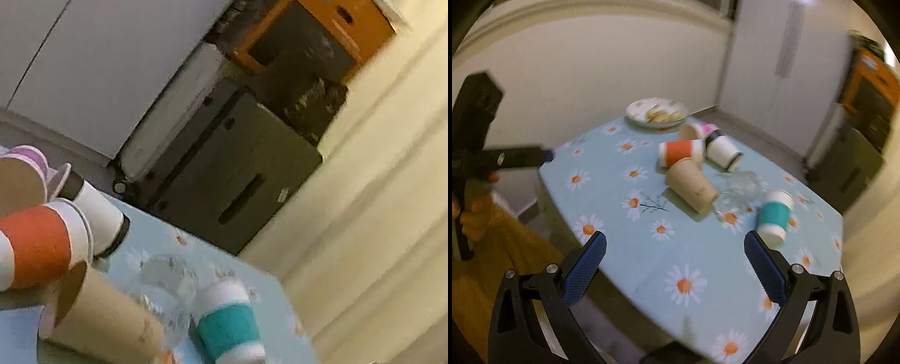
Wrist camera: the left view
farther from camera: the orange-sleeved cup at 28,253 or the teal-sleeved cup at 229,332? Use a full sentence. -> Comparing how far the orange-sleeved cup at 28,253 and the teal-sleeved cup at 229,332 are from the camera, the farther is the teal-sleeved cup.
Find the distance between the plain brown cup at 106,325 and the camera. No need to be exact. Use a full sentence. -> The depth at the plain brown cup at 106,325 is 294mm.
What's the front-to-back distance from the pink cup at 11,182 to the spot at pixel 428,239, relative to the camera? No need to be exact. Use a full sentence. -> Depth-wise, the spot at pixel 428,239 exceeds the pink cup at 11,182 by 716mm.
Please identify which of the spot at pixel 420,359 and the spot at pixel 401,258 is nearest the camera. Use a full sentence. -> Between the spot at pixel 420,359 and the spot at pixel 401,258, the one that comes first in depth is the spot at pixel 420,359.
For the log: distance between the orange-sleeved cup at 28,253 and the pink cup at 11,182? No need to be exact. Use a full sentence. -> The distance separating the orange-sleeved cup at 28,253 and the pink cup at 11,182 is roughly 99mm.
Given the spot at pixel 215,136 and the spot at pixel 217,328, return the one closer to the camera. Use a full sentence. -> Looking at the spot at pixel 215,136 and the spot at pixel 217,328, the camera sits closer to the spot at pixel 217,328.
